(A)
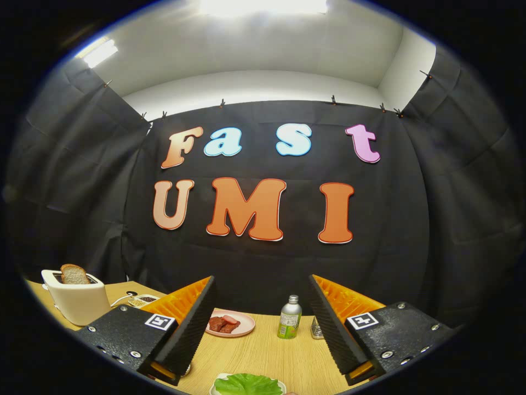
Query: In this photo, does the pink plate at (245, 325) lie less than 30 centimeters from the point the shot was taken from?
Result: no
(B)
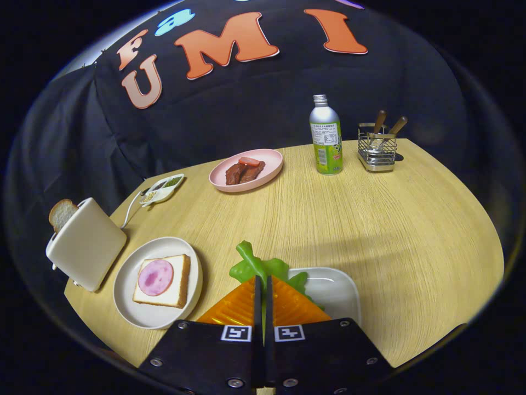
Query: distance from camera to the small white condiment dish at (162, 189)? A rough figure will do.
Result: Around 55 centimeters.
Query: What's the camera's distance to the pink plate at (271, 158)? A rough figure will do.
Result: The camera is 49 centimeters from the pink plate at (271, 158).
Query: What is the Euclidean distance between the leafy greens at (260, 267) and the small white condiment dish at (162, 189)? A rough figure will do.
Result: roughly 54 centimeters
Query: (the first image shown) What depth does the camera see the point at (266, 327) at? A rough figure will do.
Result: Close to 46 centimeters.
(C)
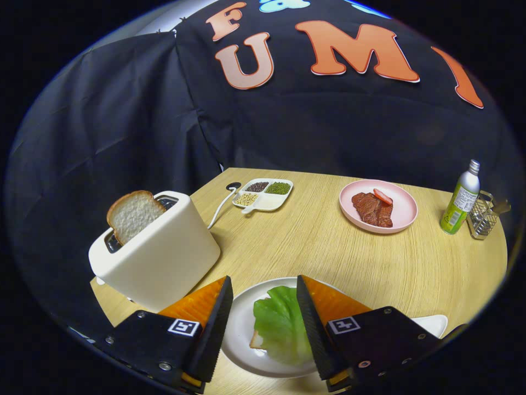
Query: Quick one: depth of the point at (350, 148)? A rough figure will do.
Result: Maybe 58 centimeters.
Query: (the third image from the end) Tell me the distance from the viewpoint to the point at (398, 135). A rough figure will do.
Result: Approximately 85 centimeters.
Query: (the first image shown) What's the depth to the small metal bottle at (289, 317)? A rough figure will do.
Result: The depth is 38 centimeters.
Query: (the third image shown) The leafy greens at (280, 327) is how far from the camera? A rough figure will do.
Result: 17 centimeters from the camera.
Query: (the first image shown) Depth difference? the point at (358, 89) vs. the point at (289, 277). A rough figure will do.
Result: 96 centimeters more distance.
